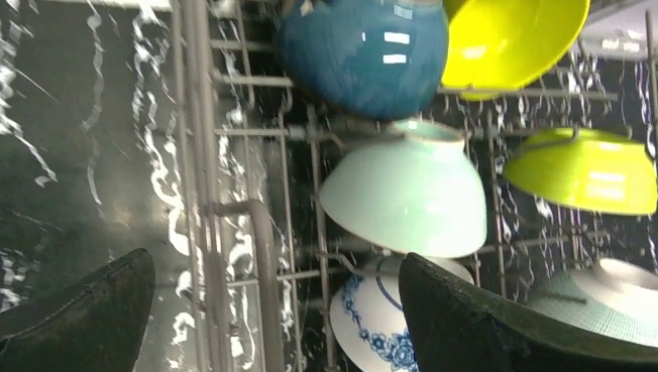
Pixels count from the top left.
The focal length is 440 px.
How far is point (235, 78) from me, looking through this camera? 0.331 meters, roughly.
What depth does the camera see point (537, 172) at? It's 0.377 meters away.
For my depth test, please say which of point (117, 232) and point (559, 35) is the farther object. It would be point (559, 35).
